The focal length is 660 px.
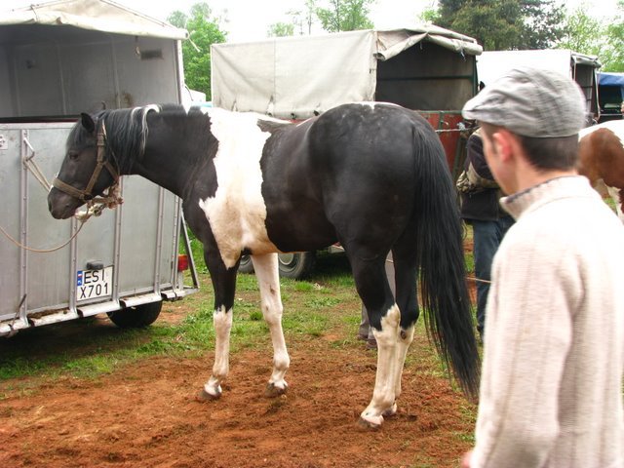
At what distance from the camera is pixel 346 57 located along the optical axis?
8.80 m

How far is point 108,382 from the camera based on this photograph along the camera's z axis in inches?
202

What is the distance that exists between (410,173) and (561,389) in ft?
8.82

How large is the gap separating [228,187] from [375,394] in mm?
1651

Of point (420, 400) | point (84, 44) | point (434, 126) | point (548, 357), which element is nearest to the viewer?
point (548, 357)

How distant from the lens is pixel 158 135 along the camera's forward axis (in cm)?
485

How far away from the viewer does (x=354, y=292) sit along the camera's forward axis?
801 cm

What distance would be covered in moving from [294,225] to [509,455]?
3139 millimetres

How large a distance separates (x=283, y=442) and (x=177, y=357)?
204 cm

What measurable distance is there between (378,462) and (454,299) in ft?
3.36

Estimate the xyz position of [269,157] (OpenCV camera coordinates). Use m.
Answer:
(-0.28, -0.50, 4.34)

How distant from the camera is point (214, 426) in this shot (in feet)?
14.0

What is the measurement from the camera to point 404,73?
1085 cm

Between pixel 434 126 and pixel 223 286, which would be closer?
pixel 223 286

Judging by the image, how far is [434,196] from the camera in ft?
12.7

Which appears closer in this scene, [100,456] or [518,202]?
[518,202]

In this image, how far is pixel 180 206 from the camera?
613 centimetres

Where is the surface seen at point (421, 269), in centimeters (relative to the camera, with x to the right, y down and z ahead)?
(66, 21, 399)

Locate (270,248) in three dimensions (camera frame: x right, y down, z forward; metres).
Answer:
(-0.28, 0.10, 4.54)

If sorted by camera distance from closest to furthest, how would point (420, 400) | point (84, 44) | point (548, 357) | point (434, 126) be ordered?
point (548, 357) → point (420, 400) → point (84, 44) → point (434, 126)

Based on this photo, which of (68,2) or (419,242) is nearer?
(419,242)

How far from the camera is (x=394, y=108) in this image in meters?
4.00

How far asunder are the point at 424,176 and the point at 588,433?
8.86 ft
